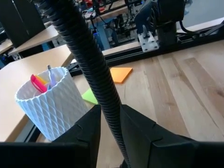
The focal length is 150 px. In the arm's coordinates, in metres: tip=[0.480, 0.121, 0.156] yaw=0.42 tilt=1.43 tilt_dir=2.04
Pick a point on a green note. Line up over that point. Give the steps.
Green note: pixel (89, 97)
Where the gripper would land: (113, 113)
Error right in the image ≈ -0.088 m
Error up in the image ≈ 0.259 m
Image right, in the arm's axes = (cos(yaw), sin(yaw)) = (cos(0.42), sin(0.42)) = (0.913, 0.408)
Image up, in the arm's axes = (-sin(yaw), cos(yaw)) = (-0.408, 0.913)
Move = error right * image right + error up * image up = -0.088 * (0.913, 0.408) + 0.259 * (-0.408, 0.913) = (-0.186, 0.201) m
Goal = tip + move = (0.480, 0.121) + (-0.186, 0.201) = (0.294, 0.322) m
Distance to move = sqrt((-0.186)^2 + 0.201^2) = 0.274 m
Lined up already (within 0.02 m)? 0.274 >= 0.02, so no
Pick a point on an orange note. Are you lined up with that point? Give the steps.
Orange note: pixel (120, 73)
Where the gripper would land: (113, 113)
Error right in the image ≈ 0.009 m
Error up in the image ≈ 0.332 m
Image right, in the arm's axes = (cos(yaw), sin(yaw)) = (cos(0.42), sin(0.42)) = (0.913, 0.408)
Image up, in the arm's axes = (-sin(yaw), cos(yaw)) = (-0.408, 0.913)
Move = error right * image right + error up * image up = 0.009 * (0.913, 0.408) + 0.332 * (-0.408, 0.913) = (-0.127, 0.307) m
Goal = tip + move = (0.480, 0.121) + (-0.127, 0.307) = (0.353, 0.428) m
Distance to move = sqrt((-0.127)^2 + 0.307^2) = 0.332 m
Lined up (within 0.02 m)? 0.332 >= 0.02, so no
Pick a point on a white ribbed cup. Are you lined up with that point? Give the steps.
White ribbed cup: pixel (53, 109)
Where the gripper would land: (113, 113)
Error right in the image ≈ -0.124 m
Error up in the image ≈ 0.134 m
Image right, in the arm's axes = (cos(yaw), sin(yaw)) = (cos(0.42), sin(0.42)) = (0.913, 0.408)
Image up, in the arm's axes = (-sin(yaw), cos(yaw)) = (-0.408, 0.913)
Move = error right * image right + error up * image up = -0.124 * (0.913, 0.408) + 0.134 * (-0.408, 0.913) = (-0.168, 0.072) m
Goal = tip + move = (0.480, 0.121) + (-0.168, 0.072) = (0.312, 0.193) m
Distance to move = sqrt((-0.168)^2 + 0.072^2) = 0.183 m
Lined up (within 0.02 m)? 0.183 >= 0.02, so no
